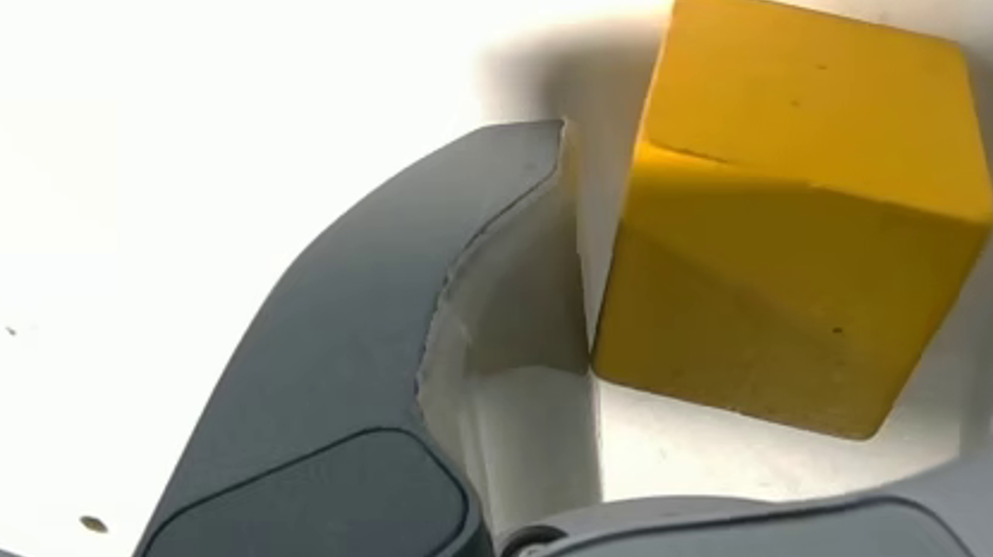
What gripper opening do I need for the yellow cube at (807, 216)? It measures about 3.9 centimeters.
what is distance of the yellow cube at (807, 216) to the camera It's roughly 10.4 centimeters from the lens.
